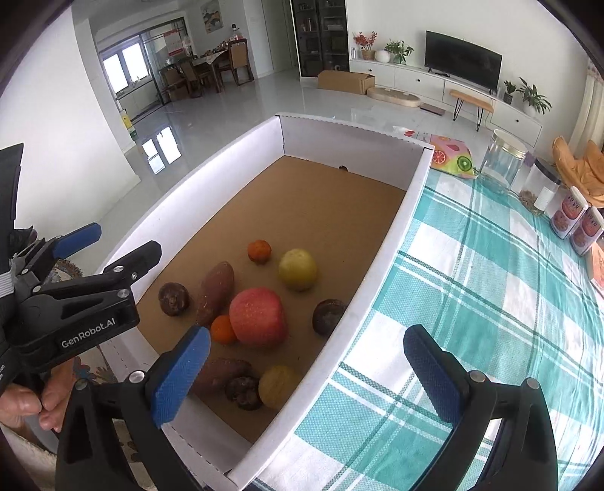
Check: the surface at [280, 106] nearer than 100 centimeters to camera?
=> no
which one is more distant the surface at [393, 370] or the surface at [174, 203]
=> the surface at [174, 203]
How far does the camera sit from the surface at [455, 372]?
=> approximately 6.4 centimeters
